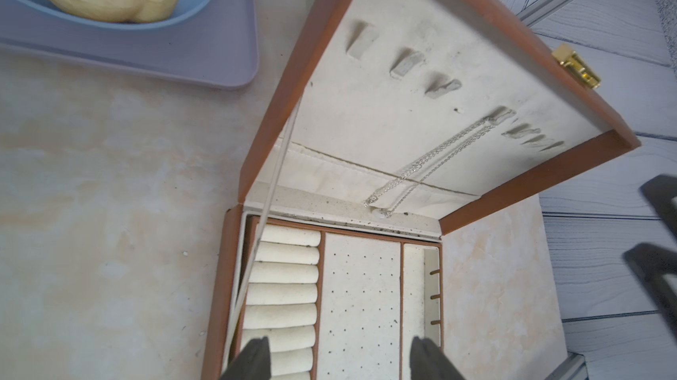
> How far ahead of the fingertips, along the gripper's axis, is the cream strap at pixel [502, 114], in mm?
97
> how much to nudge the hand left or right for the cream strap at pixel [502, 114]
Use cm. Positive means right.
10.1
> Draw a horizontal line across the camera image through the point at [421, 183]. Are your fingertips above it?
no
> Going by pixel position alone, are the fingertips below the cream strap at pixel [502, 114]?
yes
